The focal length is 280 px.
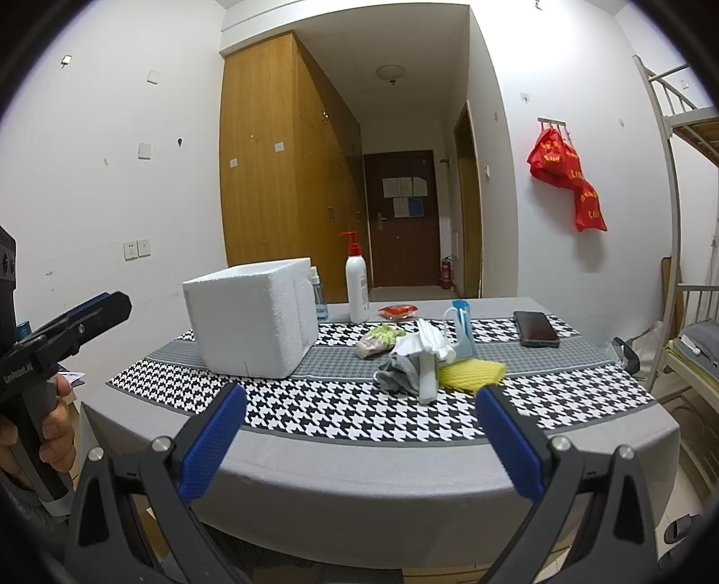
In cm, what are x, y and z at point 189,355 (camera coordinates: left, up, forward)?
(36.4, -10.6, 50.1)

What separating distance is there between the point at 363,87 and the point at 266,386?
326.7 centimetres

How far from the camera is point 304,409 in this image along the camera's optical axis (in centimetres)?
32.5

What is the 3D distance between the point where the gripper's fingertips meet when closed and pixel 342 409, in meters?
0.21

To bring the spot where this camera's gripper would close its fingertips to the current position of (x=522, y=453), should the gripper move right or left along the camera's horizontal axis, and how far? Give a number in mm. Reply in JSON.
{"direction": "right", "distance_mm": 49}

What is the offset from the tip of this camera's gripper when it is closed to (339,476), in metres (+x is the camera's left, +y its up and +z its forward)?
(0.020, -0.121, 0.089)

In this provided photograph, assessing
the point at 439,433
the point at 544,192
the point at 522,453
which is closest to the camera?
the point at 522,453

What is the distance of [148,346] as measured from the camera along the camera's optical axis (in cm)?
109.4

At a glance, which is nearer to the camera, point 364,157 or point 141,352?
point 141,352

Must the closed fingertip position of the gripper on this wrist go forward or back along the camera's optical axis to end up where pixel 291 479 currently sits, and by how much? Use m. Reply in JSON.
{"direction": "forward", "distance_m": 0.085}

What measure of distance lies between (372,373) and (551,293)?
1.44 m

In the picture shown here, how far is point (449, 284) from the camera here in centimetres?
381.8

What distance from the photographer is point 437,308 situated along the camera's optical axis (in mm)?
665

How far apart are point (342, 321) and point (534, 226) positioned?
49.53 inches

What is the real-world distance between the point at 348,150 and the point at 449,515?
3364 millimetres

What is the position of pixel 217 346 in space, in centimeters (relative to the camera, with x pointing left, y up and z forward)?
(23.1, -6.5, 40.1)

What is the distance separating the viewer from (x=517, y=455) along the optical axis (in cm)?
6.8

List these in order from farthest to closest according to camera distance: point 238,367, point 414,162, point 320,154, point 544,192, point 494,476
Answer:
point 414,162 > point 320,154 > point 544,192 > point 238,367 > point 494,476

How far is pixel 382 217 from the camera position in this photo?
3976mm

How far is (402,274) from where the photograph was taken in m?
4.16

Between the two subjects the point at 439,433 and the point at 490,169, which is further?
the point at 490,169

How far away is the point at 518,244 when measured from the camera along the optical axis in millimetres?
1311

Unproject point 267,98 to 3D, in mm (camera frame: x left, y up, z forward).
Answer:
(625, 1402, 1392)

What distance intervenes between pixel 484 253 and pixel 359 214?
6.254 feet

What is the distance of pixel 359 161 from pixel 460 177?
5.110 ft

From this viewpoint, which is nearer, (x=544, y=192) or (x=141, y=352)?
(x=141, y=352)

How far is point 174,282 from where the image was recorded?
4.221 feet
